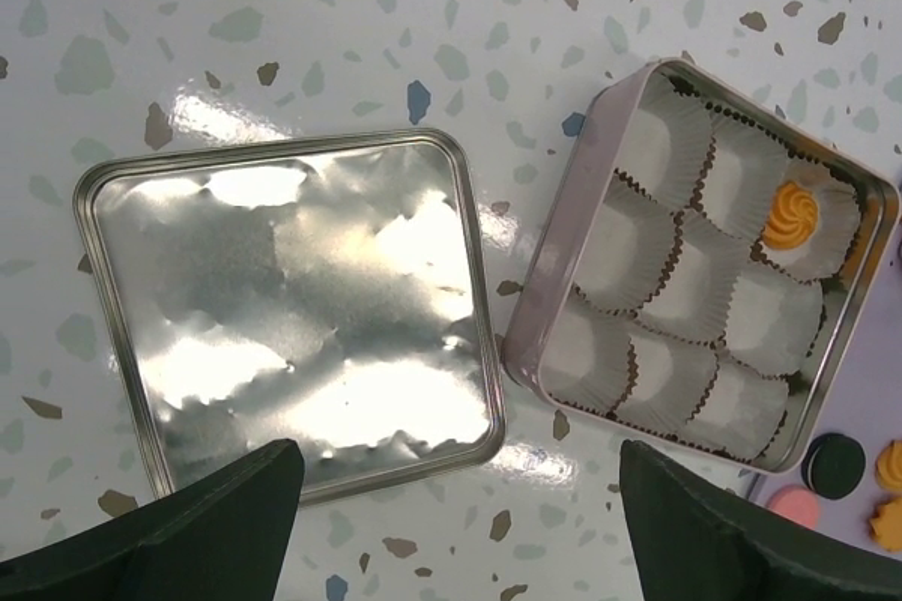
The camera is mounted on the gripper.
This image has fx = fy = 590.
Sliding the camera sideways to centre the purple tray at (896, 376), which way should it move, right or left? right
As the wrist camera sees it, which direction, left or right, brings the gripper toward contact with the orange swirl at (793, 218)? right
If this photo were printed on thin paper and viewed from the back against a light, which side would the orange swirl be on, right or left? left
